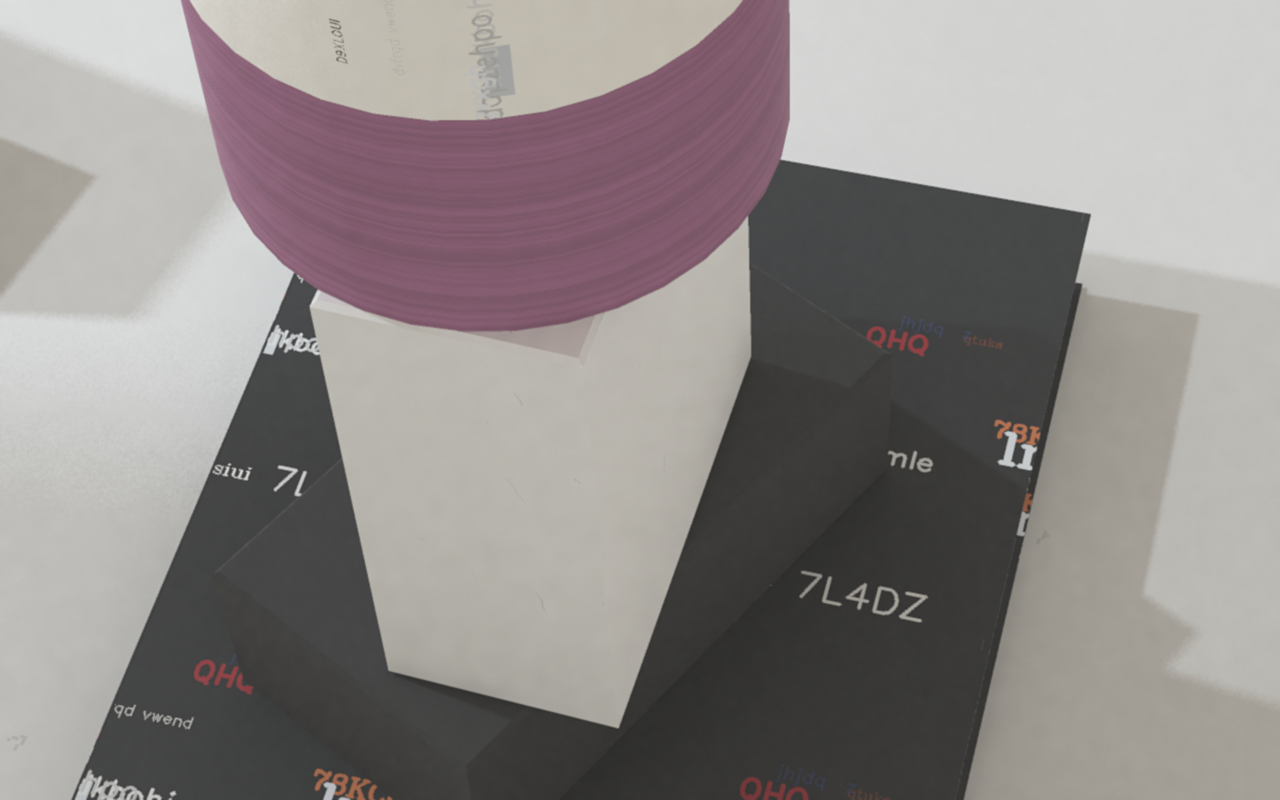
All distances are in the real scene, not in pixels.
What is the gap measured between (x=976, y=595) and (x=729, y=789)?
5.4 centimetres

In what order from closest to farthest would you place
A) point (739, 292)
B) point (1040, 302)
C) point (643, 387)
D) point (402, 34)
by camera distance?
1. point (402, 34)
2. point (643, 387)
3. point (739, 292)
4. point (1040, 302)

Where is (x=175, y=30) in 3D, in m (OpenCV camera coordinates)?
(-0.094, -0.075, 0.607)

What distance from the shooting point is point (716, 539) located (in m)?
0.468

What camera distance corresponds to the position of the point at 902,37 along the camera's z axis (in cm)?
59.7

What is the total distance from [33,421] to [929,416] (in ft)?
0.541

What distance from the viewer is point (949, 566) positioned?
49.8 cm

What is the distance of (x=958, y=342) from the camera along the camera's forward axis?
52.6 cm

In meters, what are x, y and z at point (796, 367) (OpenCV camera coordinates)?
(0.025, -0.005, 0.482)

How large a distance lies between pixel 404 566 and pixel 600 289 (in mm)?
71

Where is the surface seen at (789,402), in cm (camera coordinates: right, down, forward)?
(2.4, 0.0, 47.8)

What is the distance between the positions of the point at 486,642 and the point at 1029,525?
0.429 ft

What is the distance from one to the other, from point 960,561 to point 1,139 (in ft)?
0.710

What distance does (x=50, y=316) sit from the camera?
565mm

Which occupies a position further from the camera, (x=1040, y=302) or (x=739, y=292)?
(x=1040, y=302)

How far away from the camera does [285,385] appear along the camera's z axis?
52.6 centimetres

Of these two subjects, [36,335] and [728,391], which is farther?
[36,335]

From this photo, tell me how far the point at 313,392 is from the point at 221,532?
32 millimetres

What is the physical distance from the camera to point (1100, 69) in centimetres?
59.0

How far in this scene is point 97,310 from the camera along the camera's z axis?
0.565 metres

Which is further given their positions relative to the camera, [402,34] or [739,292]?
[739,292]

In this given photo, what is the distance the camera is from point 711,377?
0.454 metres

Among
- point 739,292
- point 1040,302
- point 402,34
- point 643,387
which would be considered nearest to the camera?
point 402,34
